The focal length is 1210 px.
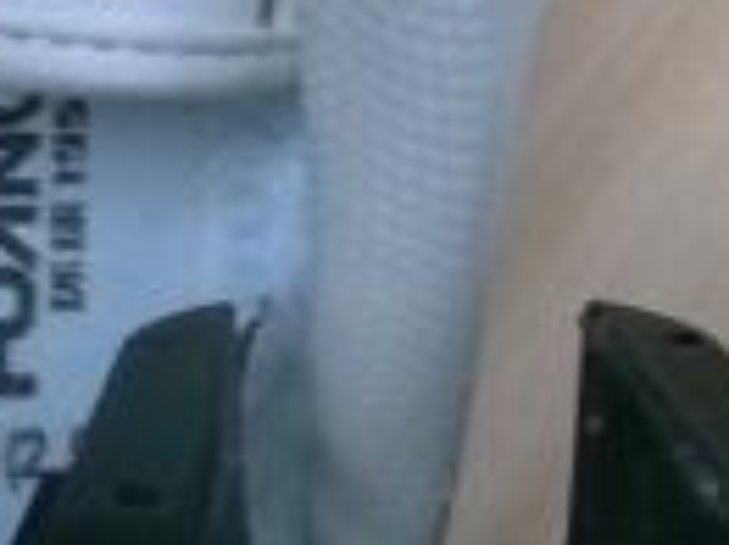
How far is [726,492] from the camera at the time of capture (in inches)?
2.93

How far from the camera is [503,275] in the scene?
0.16m

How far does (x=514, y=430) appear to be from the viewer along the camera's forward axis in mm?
159

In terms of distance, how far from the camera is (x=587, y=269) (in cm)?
15.9

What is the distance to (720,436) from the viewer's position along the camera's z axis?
7.9 cm

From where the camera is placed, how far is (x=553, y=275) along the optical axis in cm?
15.9
